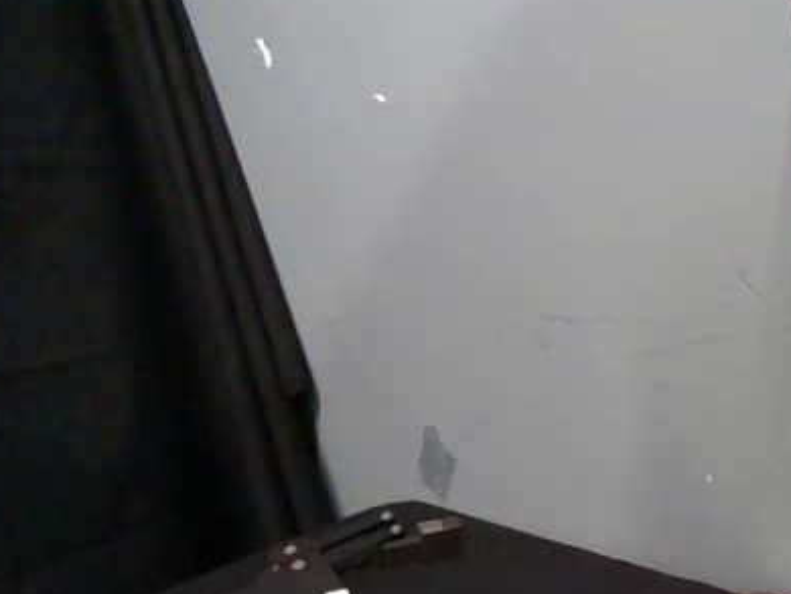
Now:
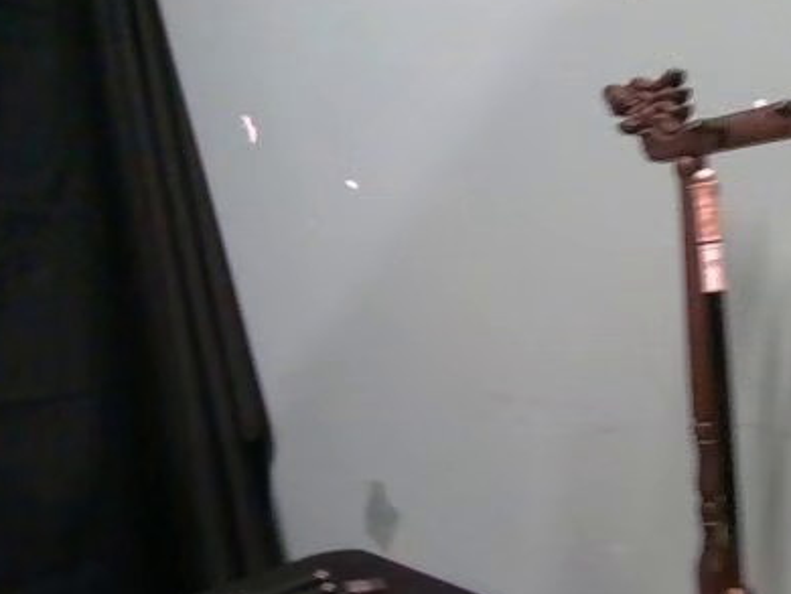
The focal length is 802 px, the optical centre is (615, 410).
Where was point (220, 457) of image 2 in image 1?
[262, 412]
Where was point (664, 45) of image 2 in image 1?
out of view
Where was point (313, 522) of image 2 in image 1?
[364, 475]
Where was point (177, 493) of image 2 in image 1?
[221, 453]
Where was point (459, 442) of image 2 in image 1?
[517, 376]
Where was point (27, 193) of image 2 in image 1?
[35, 140]
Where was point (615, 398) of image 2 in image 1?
[696, 307]
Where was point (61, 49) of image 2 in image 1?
out of view
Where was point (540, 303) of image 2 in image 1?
[602, 206]
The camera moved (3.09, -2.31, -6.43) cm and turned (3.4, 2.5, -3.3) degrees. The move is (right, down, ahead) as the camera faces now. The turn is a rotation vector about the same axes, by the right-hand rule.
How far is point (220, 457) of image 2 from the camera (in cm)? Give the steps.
Match in image 1: (262, 412)
Lens distortion: small
Corrected for the turn = (262, 412) rotated by (-3.4, -2.5, 3.3) degrees = (218, 438)
Shift in y = 438 - 457 = -19 px
Pixels from centre = 438 - 410 = 28 px
Depth = (focal length · move down - pixels from centre · move ahead) / shift = (802 · (-2.31) - 28 · (-6.43)) / (-19) = (-1852.62 - (-180.04)) / (-19) = -1672.58 / (-19) = 88.0 cm
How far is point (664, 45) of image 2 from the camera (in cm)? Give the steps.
Match in image 1: out of view, so can't triangulate
Estimated depth ≈ 46.6 cm
